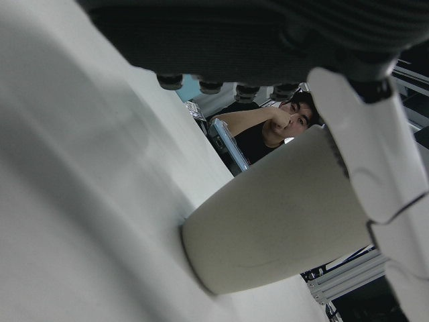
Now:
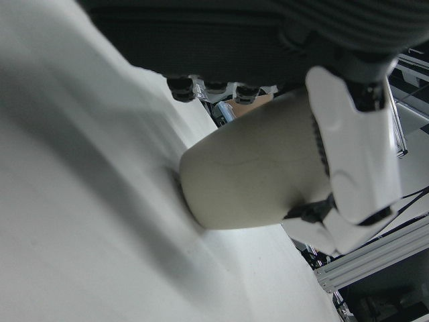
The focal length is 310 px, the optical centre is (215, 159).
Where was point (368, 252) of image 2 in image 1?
[358, 265]
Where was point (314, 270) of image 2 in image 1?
[307, 282]
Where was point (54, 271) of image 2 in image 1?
out of view
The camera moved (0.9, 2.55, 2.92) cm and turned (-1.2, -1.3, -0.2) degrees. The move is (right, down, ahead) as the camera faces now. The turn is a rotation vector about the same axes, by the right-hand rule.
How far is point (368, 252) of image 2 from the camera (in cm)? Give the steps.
In image 1: (358, 265)
Lens distortion: small
With the camera's turn undone = (358, 265) rotated by (1.2, 1.3, 0.2) degrees = (365, 259)
Disparity in y = 259 - 252 = 7 px, too small to triangulate
Estimated depth ≈ 70.5 cm
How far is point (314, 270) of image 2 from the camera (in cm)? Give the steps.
In image 1: (307, 282)
Lens distortion: small
With the camera's turn undone = (307, 282) rotated by (1.2, 1.3, 0.2) degrees = (314, 276)
Disparity in y = 276 - 270 = 6 px, too small to triangulate
Estimated depth ≈ 74.2 cm
